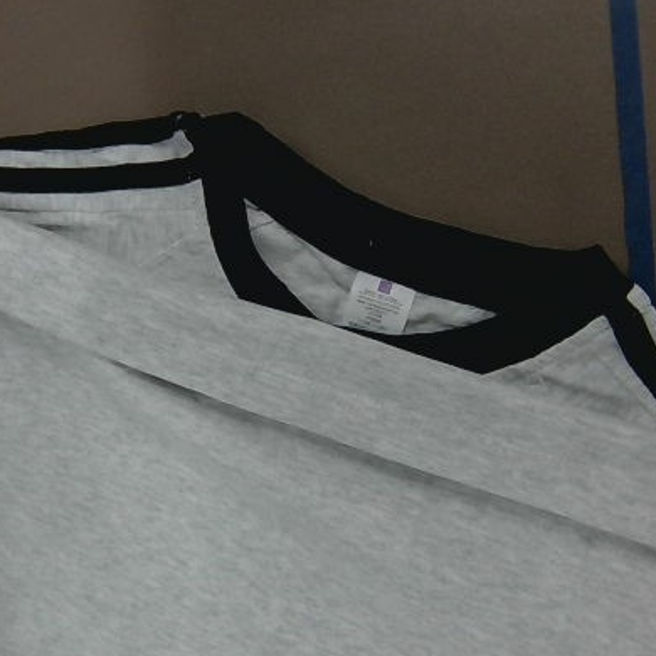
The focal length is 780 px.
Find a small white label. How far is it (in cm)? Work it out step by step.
Location: (377, 308)
Endpoints: (349, 296), (408, 316)
Apparent size = sqrt((408 - 349)^2 + (316 - 296)^2) = 62 px
Real size ≈ 2.6 cm
Depth = focal length * real size / apparent size = 780 * 2.6 / 62 = 32.7 cm
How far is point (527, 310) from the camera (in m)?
0.309
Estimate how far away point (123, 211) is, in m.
0.344
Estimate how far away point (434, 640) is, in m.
0.314
